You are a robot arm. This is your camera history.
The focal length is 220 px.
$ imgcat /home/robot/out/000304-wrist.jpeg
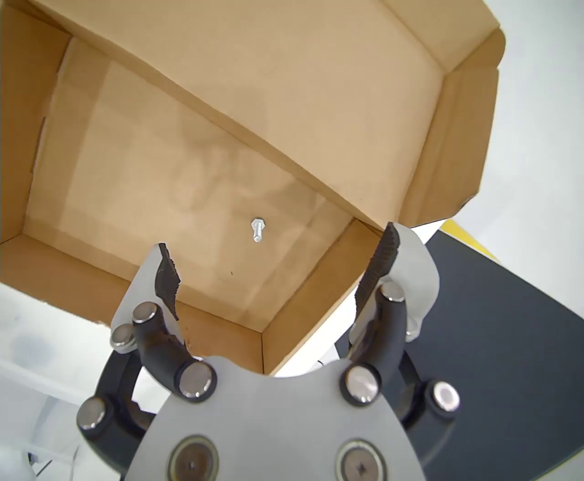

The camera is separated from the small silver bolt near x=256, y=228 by 9.0 inches.
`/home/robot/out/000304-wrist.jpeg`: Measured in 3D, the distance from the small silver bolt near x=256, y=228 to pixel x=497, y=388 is 31.3 inches.
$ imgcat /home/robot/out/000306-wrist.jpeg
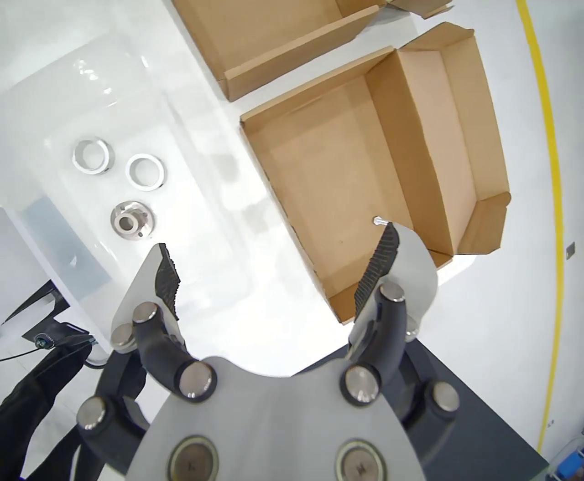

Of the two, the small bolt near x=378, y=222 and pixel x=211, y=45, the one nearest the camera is pixel x=211, y=45.
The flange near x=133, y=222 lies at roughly 11.9 inches from the camera.
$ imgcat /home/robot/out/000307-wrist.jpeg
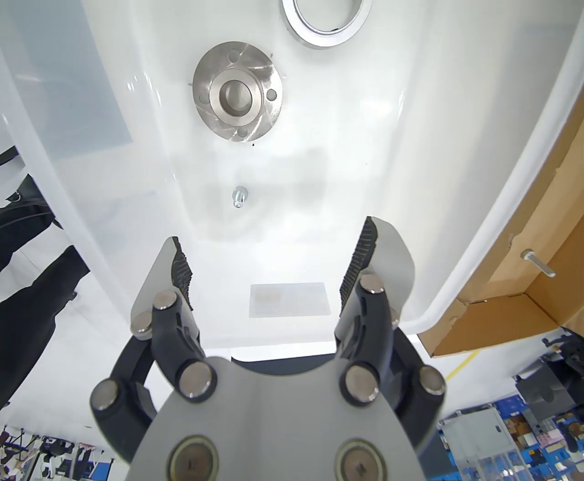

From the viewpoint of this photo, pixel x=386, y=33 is 4.9 inches away.
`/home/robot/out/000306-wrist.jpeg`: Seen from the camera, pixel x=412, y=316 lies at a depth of 3.1 inches.
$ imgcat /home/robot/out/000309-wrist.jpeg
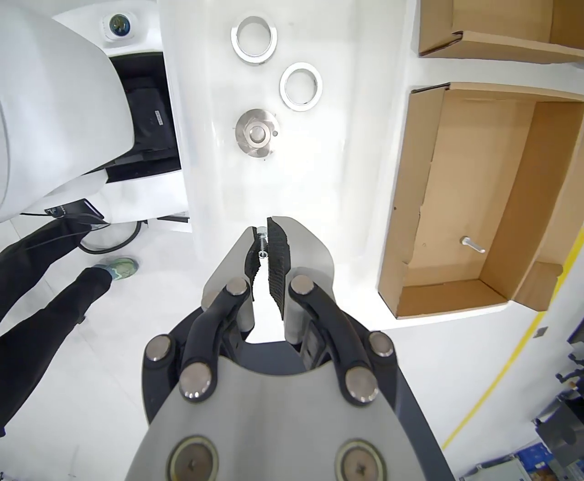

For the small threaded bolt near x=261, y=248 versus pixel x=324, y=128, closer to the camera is the small threaded bolt near x=261, y=248.
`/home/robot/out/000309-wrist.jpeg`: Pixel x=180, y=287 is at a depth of 50.1 inches.
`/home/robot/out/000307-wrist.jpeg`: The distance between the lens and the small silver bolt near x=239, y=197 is 6.8 inches.
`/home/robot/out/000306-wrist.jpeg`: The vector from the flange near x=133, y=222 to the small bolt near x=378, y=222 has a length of 14.6 inches.
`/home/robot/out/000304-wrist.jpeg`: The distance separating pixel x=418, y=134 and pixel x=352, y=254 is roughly 5.2 inches.
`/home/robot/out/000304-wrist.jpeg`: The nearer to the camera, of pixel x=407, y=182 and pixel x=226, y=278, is pixel x=407, y=182.
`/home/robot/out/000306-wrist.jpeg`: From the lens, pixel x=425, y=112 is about 11.2 inches away.
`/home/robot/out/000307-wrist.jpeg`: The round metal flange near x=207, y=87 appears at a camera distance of 5.1 inches.
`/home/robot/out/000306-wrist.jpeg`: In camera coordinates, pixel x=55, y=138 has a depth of 10.7 inches.
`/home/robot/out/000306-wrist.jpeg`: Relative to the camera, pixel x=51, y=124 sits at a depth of 10.5 inches.
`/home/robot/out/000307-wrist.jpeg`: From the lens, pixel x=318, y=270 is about 10.0 inches away.
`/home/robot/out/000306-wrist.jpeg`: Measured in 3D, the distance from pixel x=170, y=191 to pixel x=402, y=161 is 13.8 inches.
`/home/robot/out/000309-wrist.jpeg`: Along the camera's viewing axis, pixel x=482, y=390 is 75.7 inches out.
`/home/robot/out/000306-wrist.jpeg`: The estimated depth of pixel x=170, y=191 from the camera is 12.2 inches.
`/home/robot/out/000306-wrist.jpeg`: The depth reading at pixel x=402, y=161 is 13.0 inches.
